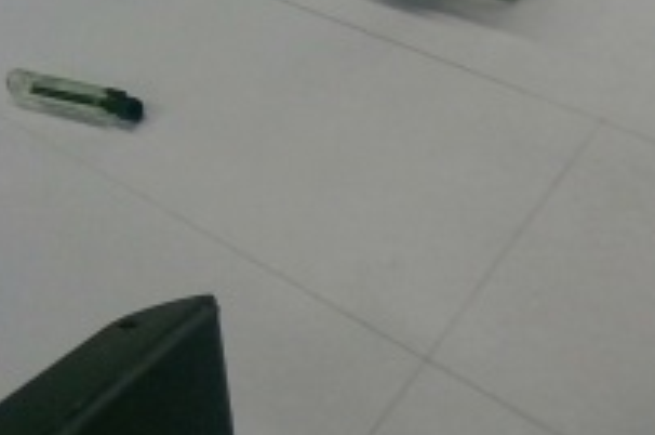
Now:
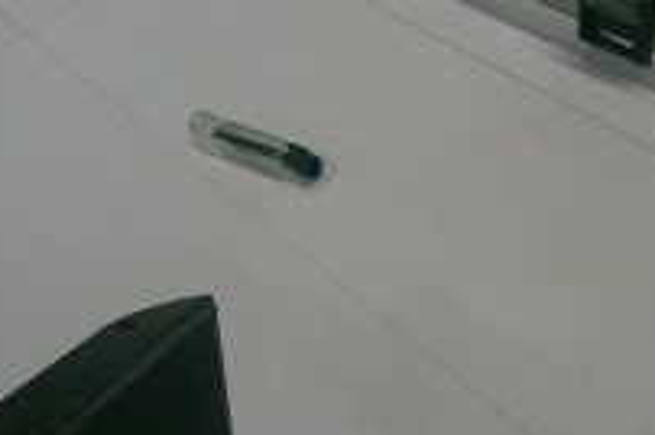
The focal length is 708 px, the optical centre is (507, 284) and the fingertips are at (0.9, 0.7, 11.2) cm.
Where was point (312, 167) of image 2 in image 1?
[133, 109]
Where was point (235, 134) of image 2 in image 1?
[53, 88]
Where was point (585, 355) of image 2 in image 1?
[391, 240]
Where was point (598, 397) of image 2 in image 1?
[404, 273]
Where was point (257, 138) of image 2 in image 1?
[76, 88]
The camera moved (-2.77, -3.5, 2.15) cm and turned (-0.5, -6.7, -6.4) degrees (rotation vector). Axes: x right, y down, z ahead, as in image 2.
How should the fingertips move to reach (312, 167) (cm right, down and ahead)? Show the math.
Same point in image 1: (133, 109)
Lens distortion: small
With the camera's turn undone = (133, 109) rotated by (0.5, 6.7, 6.4) degrees = (253, 77)
Shift in y = 77 - 167 = -90 px
Pixels from centre = 77 - 284 = -207 px
Depth = (focal length * move down - pixels from centre * move ahead) / shift = (708 * (-3.5) - (-207) * 2.15) / (-90) = (-2478 - (-445.05)) / (-90) = -2032.95 / (-90) = 22.6 cm
Right of the camera = (x - centre x) * depth / focal length = (312 - 507) * 22.6 / 708 = -6.2 cm
Down from the camera = (y - centre y) * depth / focal length = (167 - 284) * 22.6 / 708 = -3.7 cm
Offset = (right, down, depth) - fingertips = (-6.2, -3.7, 22.6) - (0.9, 0.7, 11.2) = (-7.1, -4.4, 11.4) cm
Would the fingertips close on that exact spot? no
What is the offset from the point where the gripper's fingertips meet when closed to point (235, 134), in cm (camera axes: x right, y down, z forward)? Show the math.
Same point in image 1: (53, 88)
Lens distortion: small
With the camera's turn undone = (53, 88) rotated by (0.5, 6.7, 6.4) degrees = (184, 52)
Shift in y = 52 - 134 = -82 px
Pixels from centre = 52 - 284 = -232 px
Depth = (focal length * move down - pixels from centre * move ahead) / shift = (708 * (-3.5) - (-232) * 2.15) / (-82) = (-2478 - (-498.8)) / (-82) = -1979.2 / (-82) = 24.1 cm
Right of the camera = (x - centre x) * depth / focal length = (235 - 507) * 24.1 / 708 = -9.3 cm
Down from the camera = (y - centre y) * depth / focal length = (134 - 284) * 24.1 / 708 = -5.1 cm
Offset = (right, down, depth) - fingertips = (-9.3, -5.1, 24.1) - (0.9, 0.7, 11.2) = (-10.2, -5.8, 12.9) cm
Would the fingertips close on that exact spot? no
